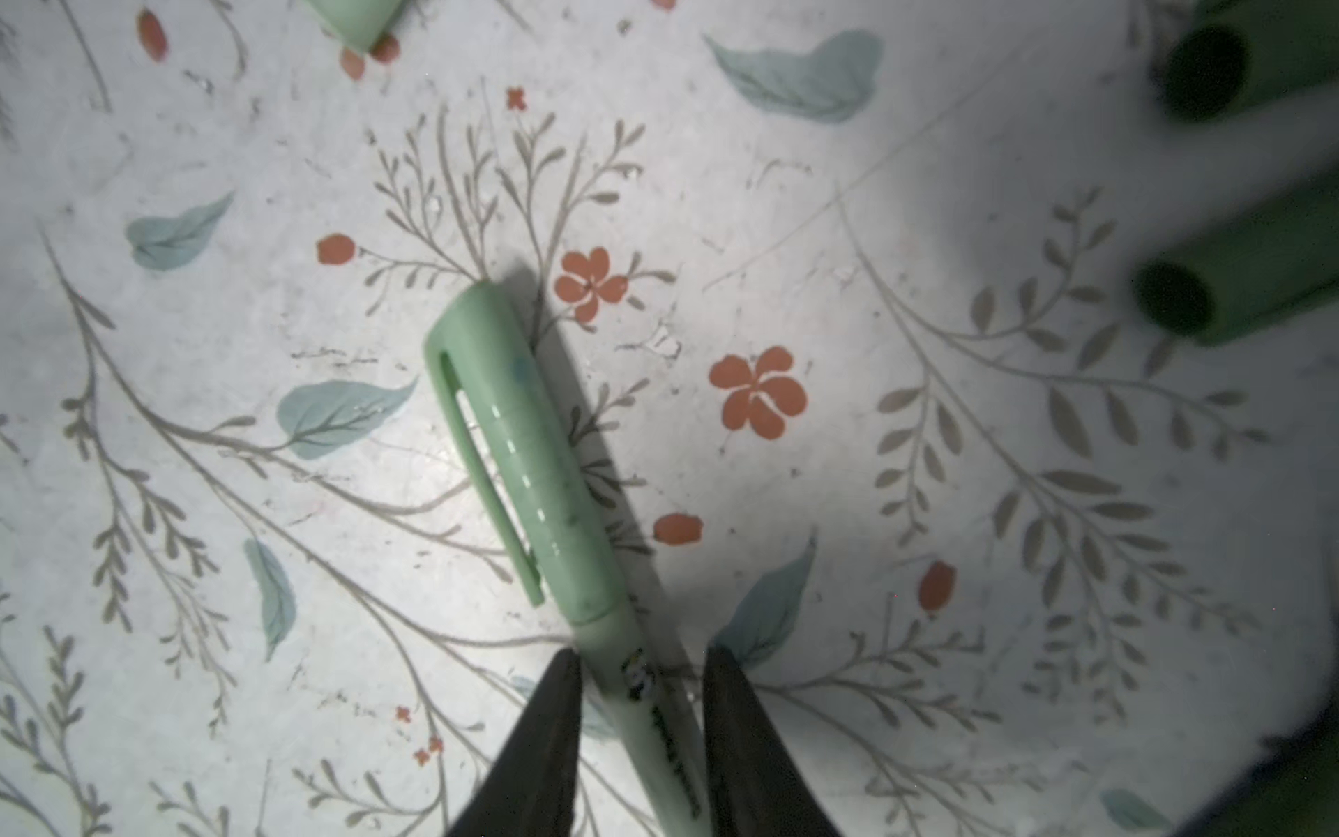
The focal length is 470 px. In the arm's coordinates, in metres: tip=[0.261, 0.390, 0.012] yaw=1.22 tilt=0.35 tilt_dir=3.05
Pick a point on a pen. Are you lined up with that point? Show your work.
Pen: pixel (481, 361)
Going straight down, the gripper lands at: (651, 678)
Error right in the picture ≈ -0.028 m
Error up in the picture ≈ 0.060 m
Picture right, in the arm's axes = (cos(yaw), sin(yaw)) = (cos(1.22), sin(1.22)) = (0.344, 0.939)
Picture up, in the arm's axes = (-sin(yaw), cos(yaw)) = (-0.939, 0.344)
Move = error right · picture right + error up · picture up = -0.028 · (0.344, 0.939) + 0.060 · (-0.939, 0.344) = (-0.066, -0.006) m
Target = tip + move = (0.261, 0.390) + (-0.066, -0.006) = (0.195, 0.384) m
Length of the move = √((-0.066)² + (-0.006)²) = 0.066 m
Lined up (within 0.02 m)? 0.066 ≥ 0.02, so no
